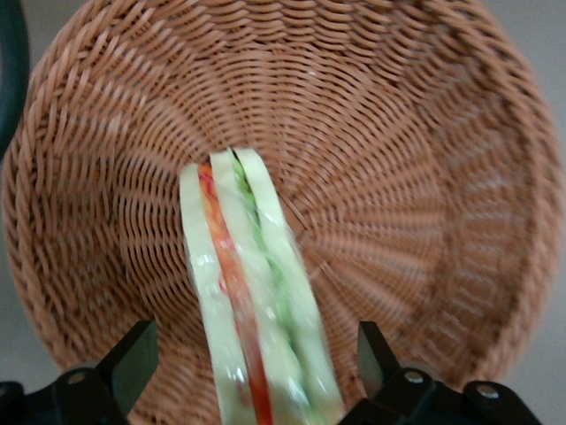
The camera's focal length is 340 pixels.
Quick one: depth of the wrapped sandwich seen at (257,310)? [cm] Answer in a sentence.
The camera is separated from the wrapped sandwich seen at (257,310) by 14.3 cm.
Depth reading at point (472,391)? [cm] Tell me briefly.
Point (472,391) has a depth from the camera of 9.7 cm.
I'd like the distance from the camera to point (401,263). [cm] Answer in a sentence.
In this image, the depth of point (401,263) is roughly 22.2 cm.
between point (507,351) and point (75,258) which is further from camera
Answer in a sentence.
Measured from the camera, the farther of point (507,351) and point (75,258) is point (75,258).
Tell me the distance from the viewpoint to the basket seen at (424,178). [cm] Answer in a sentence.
In this image, the depth of the basket seen at (424,178) is roughly 21.3 cm.
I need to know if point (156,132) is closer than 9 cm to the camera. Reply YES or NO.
NO
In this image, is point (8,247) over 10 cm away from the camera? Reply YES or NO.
YES
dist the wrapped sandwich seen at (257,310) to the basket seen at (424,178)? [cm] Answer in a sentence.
As the crow flies, the wrapped sandwich seen at (257,310) to the basket seen at (424,178) is 13.6 cm.
